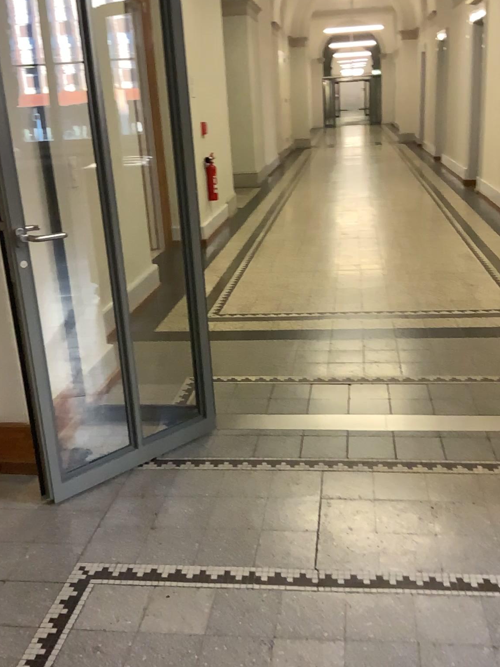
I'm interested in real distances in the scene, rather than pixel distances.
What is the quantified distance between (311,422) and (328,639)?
54.0 inches

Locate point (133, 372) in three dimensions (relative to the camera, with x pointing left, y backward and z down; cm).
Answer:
(49, -295, 16)

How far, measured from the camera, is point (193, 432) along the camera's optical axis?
316 centimetres

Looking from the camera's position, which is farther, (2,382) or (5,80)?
(2,382)

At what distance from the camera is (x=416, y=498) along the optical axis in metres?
2.62

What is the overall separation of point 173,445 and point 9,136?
144 centimetres

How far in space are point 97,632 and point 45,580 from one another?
33cm

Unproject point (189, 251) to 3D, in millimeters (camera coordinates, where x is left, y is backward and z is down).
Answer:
(253, -2939, -347)

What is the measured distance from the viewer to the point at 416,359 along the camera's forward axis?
3.95 meters

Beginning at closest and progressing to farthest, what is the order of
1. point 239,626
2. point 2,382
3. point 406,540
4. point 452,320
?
point 239,626, point 406,540, point 2,382, point 452,320

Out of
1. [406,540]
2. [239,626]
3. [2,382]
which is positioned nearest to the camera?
[239,626]

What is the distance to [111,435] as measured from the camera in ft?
10.3

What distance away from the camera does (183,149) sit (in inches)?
110

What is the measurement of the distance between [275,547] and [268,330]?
7.39ft

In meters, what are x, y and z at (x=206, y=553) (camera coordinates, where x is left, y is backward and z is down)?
(0.15, -2.39, 0.74)

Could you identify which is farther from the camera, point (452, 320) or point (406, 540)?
point (452, 320)

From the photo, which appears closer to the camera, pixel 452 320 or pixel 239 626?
pixel 239 626

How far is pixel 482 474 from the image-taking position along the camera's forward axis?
108 inches

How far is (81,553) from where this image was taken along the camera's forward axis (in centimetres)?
244

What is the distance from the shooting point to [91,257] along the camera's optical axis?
3534mm

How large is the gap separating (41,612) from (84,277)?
1.79m

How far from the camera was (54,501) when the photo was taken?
108 inches

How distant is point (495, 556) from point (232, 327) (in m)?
2.60
